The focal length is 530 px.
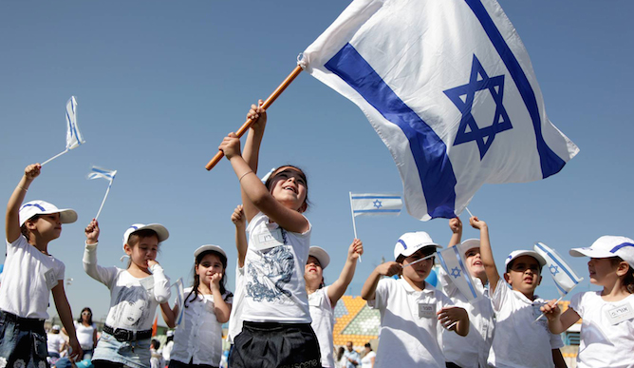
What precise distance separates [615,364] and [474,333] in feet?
4.56

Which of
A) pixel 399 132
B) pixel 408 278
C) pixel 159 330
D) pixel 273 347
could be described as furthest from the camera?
pixel 159 330

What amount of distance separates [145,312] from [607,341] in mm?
4230

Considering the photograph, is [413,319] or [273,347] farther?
[413,319]

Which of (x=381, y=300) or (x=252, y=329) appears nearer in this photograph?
(x=252, y=329)

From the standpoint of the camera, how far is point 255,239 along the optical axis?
3.26 metres

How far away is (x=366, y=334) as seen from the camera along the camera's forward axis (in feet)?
94.2

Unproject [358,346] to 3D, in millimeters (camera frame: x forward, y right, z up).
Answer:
(26781, 2092, -8222)

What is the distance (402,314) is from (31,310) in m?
3.35

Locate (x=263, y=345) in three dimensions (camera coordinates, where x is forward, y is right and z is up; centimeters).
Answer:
(298, -30, -91)

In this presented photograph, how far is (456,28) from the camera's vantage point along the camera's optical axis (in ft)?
15.3

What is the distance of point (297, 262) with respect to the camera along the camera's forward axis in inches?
127

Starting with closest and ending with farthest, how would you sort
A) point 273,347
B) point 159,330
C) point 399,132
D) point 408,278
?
point 273,347, point 399,132, point 408,278, point 159,330

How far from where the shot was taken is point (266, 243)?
3.22 meters

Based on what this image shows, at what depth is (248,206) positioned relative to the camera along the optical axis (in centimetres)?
344

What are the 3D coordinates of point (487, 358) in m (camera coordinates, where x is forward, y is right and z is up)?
(5.51, 1.78, -1.81)

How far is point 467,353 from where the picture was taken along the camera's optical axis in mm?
5445

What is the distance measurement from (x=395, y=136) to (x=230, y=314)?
8.39 feet

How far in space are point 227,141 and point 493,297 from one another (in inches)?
149

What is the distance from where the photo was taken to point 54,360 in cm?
1068

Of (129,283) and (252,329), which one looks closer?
(252,329)

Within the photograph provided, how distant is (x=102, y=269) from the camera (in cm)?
539

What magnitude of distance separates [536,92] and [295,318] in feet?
11.6
